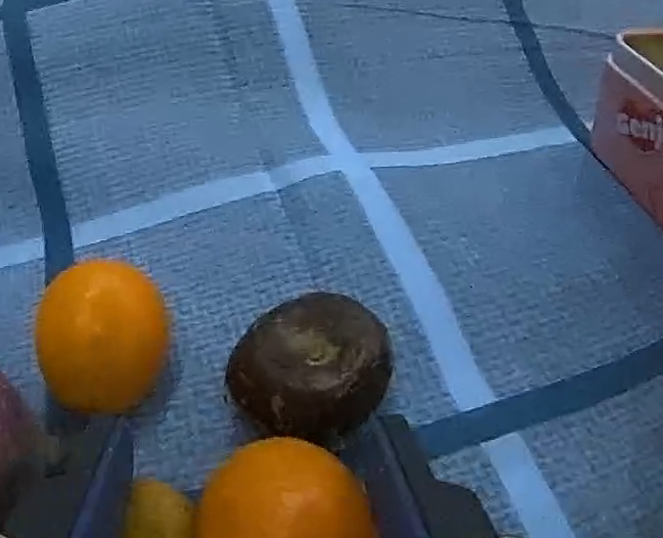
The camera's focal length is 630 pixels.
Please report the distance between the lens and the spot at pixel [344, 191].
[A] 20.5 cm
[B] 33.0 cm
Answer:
A
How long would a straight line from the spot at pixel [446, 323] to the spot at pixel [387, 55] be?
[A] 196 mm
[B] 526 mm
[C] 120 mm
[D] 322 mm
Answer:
C
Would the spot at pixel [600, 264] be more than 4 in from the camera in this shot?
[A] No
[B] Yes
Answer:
B
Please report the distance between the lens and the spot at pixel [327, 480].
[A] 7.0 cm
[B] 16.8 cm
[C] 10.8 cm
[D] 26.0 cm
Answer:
C
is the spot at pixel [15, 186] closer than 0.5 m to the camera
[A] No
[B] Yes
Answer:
B
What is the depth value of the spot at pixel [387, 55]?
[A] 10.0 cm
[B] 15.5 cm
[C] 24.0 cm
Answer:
C
